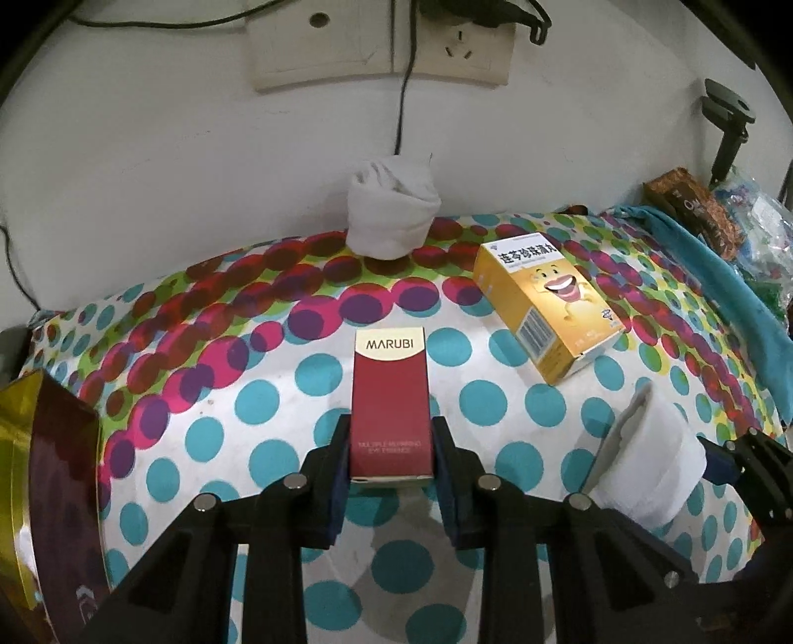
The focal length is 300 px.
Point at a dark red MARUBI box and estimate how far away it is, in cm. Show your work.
Location: (389, 428)
Edge pixels: (352, 407), (429, 406)
Apparent size = sqrt((429 - 352)^2 + (407 - 406)^2) = 77 px
Real size: about 2.8 cm
Distance from the camera = focal length * real size / apparent size = 300 * 2.8 / 77 = 10.9 cm
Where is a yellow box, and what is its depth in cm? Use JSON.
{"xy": [563, 323], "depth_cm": 13.3}
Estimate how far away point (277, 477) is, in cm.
11.8
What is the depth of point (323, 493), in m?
0.073
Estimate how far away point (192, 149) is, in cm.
13.7
